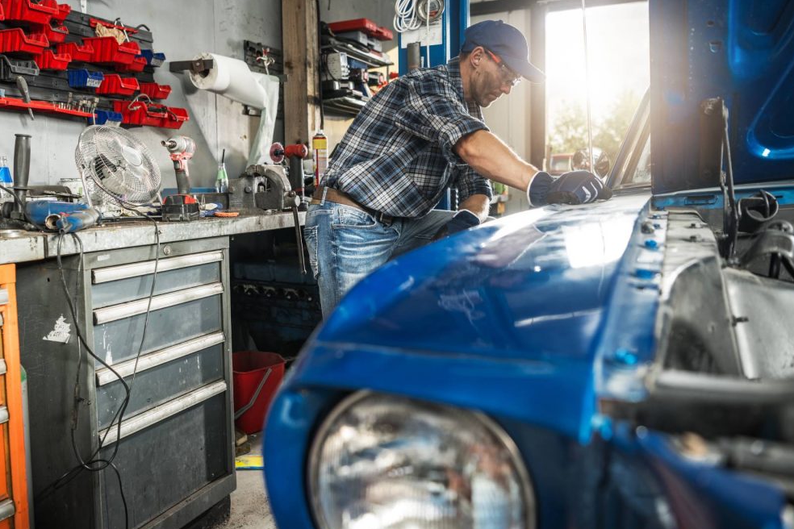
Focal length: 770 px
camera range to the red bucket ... 288 cm
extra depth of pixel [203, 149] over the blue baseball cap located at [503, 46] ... 146 cm
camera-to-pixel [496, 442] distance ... 87 cm
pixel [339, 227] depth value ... 233 cm
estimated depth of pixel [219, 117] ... 382 cm
